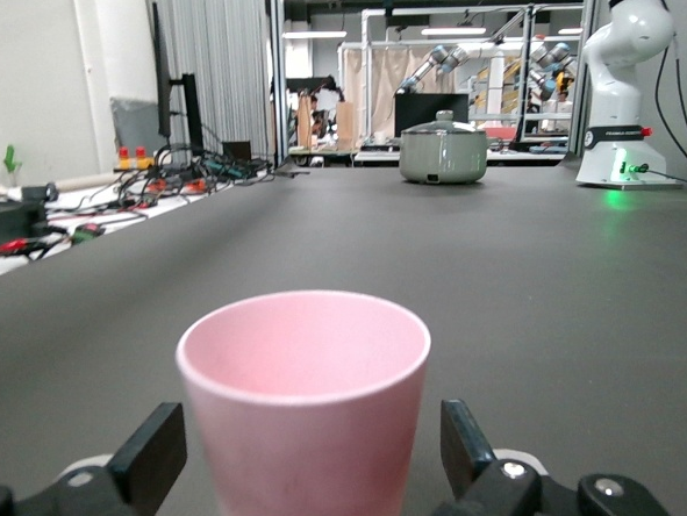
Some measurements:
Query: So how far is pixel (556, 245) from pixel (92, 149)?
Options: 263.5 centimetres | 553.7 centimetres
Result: 263.5 centimetres
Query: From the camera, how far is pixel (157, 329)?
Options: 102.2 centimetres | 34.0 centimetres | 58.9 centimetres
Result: 34.0 centimetres
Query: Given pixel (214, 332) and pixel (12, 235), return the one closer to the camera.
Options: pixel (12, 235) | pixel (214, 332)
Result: pixel (214, 332)
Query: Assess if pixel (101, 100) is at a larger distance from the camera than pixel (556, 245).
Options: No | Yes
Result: Yes
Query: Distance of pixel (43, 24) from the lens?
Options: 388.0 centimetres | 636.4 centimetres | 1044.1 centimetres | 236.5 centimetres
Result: 236.5 centimetres
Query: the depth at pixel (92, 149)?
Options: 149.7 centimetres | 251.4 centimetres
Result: 251.4 centimetres
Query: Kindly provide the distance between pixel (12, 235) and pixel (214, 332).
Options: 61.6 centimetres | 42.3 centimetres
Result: 61.6 centimetres
